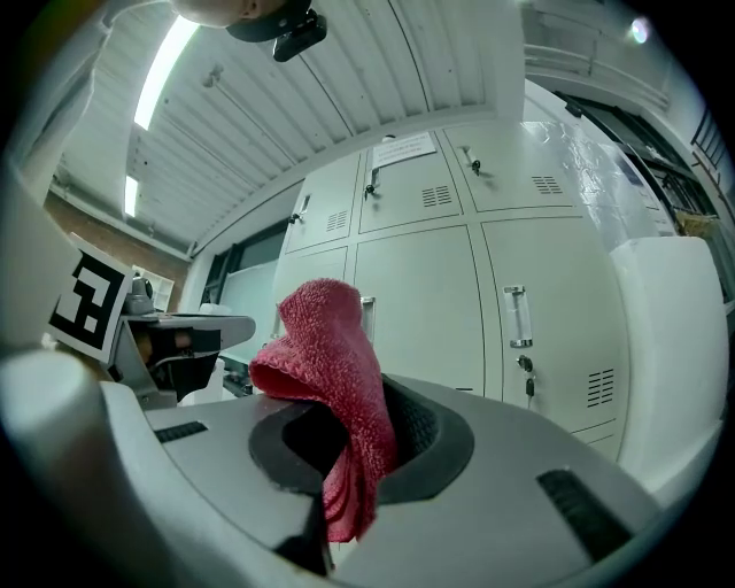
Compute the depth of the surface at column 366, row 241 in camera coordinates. 42 cm.
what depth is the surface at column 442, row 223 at 35 cm.
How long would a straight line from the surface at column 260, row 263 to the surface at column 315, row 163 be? 154 cm.
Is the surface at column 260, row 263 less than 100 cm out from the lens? No.
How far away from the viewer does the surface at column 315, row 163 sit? 149 cm.
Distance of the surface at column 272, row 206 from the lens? 190 cm.
